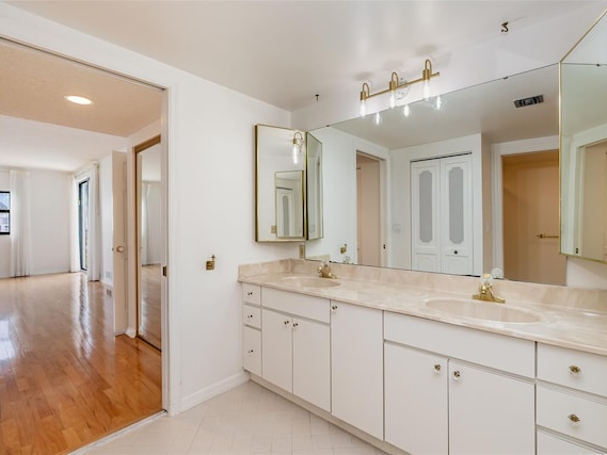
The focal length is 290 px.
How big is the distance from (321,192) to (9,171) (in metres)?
8.12

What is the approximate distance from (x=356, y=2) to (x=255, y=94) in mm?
1251

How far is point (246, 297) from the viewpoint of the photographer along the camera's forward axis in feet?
7.98

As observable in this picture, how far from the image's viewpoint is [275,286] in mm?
2161

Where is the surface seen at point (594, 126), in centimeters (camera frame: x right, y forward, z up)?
(132, 128, 46)

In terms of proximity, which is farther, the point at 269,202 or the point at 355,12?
the point at 269,202

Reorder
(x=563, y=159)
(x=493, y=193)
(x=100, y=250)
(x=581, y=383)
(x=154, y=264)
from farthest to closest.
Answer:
1. (x=100, y=250)
2. (x=154, y=264)
3. (x=493, y=193)
4. (x=563, y=159)
5. (x=581, y=383)

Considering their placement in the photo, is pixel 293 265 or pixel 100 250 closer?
pixel 293 265

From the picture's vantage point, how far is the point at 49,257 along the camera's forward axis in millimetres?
7490

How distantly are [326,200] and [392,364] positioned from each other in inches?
58.5

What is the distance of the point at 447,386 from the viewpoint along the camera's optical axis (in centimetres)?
135

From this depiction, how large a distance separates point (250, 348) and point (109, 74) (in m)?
2.17

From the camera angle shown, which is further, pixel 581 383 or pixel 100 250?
pixel 100 250

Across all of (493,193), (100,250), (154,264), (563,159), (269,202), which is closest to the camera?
(563,159)

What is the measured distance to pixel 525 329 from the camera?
117cm

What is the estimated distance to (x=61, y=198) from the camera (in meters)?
7.60

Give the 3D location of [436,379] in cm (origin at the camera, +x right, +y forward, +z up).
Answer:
(64, 139, -74)

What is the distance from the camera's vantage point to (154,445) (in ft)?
5.76

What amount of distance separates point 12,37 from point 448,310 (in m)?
2.72

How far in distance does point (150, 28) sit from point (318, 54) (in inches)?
38.0

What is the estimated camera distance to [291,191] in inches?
106

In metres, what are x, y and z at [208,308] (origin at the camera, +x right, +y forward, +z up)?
(-0.72, 2.26, -0.62)

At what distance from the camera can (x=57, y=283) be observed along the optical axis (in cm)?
637
